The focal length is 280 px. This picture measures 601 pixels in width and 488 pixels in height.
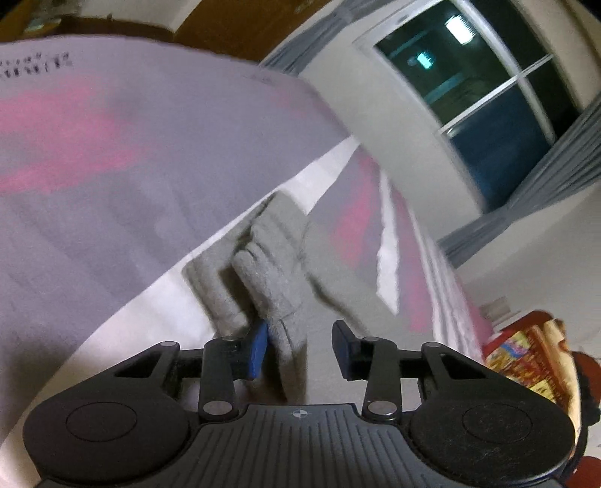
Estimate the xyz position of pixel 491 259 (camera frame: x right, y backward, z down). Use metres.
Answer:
(1.612, -1.992, -0.005)

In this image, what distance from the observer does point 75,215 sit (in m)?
0.118

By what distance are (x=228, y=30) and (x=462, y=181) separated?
204.6 centimetres

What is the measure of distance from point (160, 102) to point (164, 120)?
0.032 metres

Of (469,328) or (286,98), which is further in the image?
(469,328)

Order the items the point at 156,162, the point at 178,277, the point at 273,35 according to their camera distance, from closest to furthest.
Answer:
1. the point at 178,277
2. the point at 156,162
3. the point at 273,35

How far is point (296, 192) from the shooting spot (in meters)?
0.349

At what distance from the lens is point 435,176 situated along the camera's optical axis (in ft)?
5.942

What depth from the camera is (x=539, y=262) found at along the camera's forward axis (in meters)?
1.623

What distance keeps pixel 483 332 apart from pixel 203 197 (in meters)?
1.449

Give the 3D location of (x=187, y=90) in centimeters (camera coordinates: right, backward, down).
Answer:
(-13.9, -28.0, -20.7)

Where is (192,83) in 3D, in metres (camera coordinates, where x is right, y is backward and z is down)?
(-0.142, -0.298, -0.230)

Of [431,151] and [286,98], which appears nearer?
[286,98]

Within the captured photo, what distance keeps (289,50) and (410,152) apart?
3.510 feet

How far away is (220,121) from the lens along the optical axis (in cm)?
30.2

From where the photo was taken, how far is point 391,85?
1560 mm

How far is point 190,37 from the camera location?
1.529 m

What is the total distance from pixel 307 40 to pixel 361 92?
1.670ft

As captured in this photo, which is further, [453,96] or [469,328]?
[453,96]

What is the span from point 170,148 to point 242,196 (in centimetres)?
8.1

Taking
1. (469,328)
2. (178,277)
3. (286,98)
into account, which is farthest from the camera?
(469,328)

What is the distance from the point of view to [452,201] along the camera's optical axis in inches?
73.39

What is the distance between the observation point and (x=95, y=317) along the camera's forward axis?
4.22 inches
